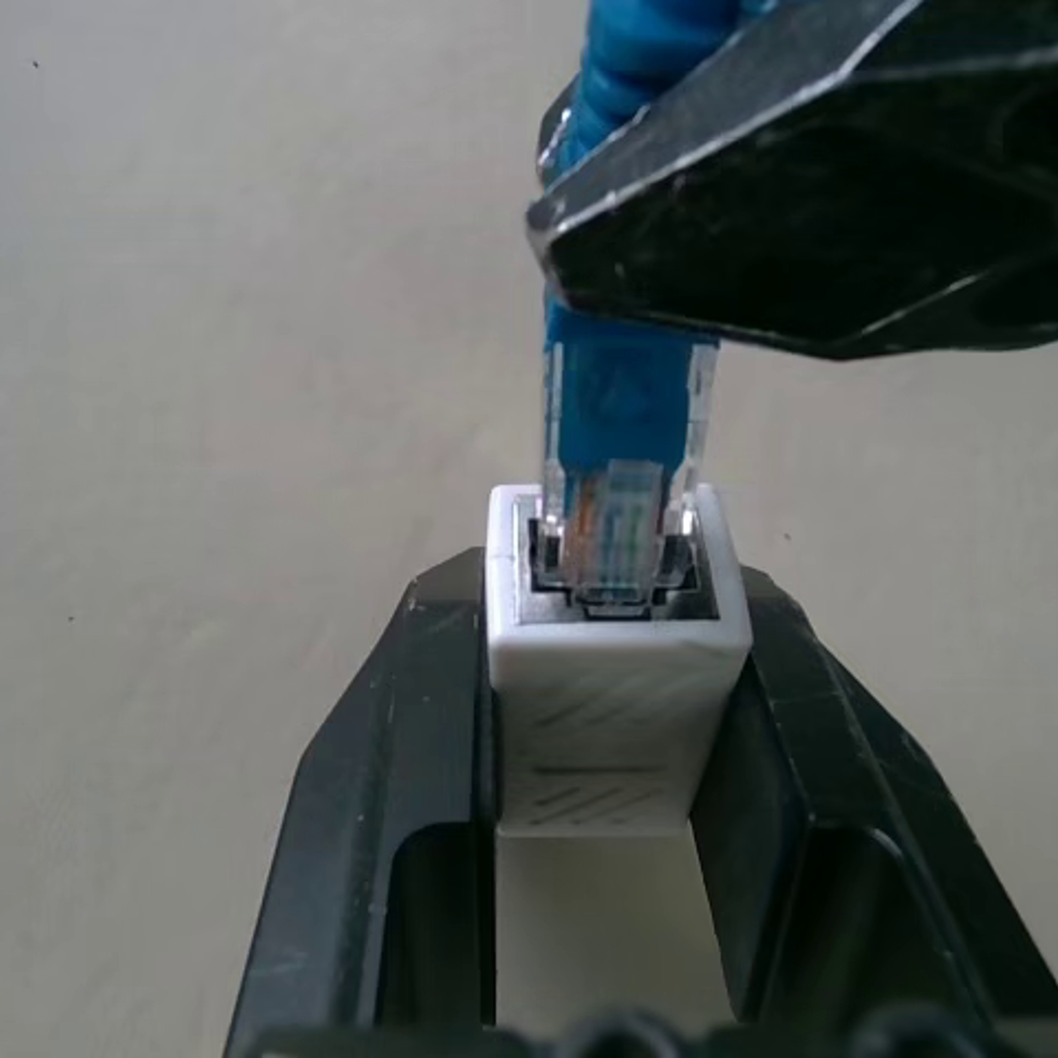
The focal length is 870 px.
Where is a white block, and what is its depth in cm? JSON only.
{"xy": [609, 704], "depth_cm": 7.2}
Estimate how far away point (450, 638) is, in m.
0.073
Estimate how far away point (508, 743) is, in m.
0.075
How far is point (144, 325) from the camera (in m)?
0.107
